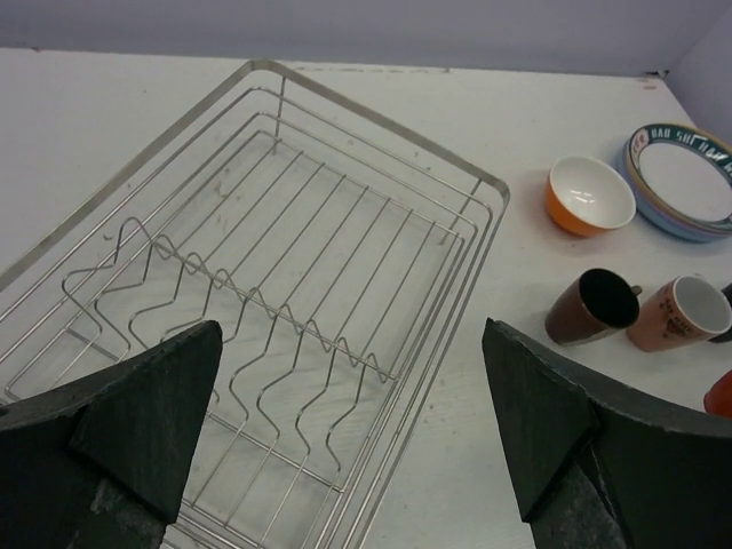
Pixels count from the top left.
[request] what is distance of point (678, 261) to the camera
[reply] 605 millimetres
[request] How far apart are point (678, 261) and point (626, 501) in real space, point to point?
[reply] 660 millimetres
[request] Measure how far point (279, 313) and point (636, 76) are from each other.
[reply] 820 millimetres
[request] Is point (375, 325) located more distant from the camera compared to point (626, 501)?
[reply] Yep
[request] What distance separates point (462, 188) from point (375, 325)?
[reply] 236 millimetres
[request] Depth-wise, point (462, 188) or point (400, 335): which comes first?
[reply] Point (400, 335)
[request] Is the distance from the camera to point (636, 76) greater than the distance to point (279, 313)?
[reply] Yep
